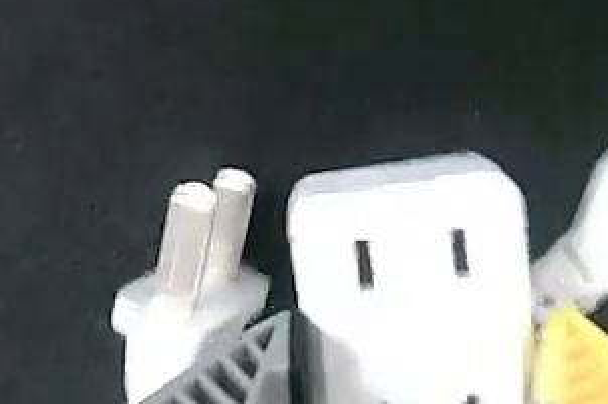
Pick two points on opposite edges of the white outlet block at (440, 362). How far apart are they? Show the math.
True size ≈ 2.7 cm
Opposite edges: (311, 379), (529, 351)
Size in the image = √((529 − 311)² + (379 − 351)²) = 220 px
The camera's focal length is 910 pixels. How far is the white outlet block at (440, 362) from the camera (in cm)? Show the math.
Distance from the camera = focal length × true size / size in the image = 910 × 2.7 / 220 = 11.2 cm
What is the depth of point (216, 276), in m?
0.125
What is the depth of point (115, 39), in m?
0.136
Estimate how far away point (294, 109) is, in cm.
13.7
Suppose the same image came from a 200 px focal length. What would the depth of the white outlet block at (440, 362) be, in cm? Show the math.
Distance from the camera = focal length × true size / size in the image = 200 × 2.7 / 220 = 2.5 cm
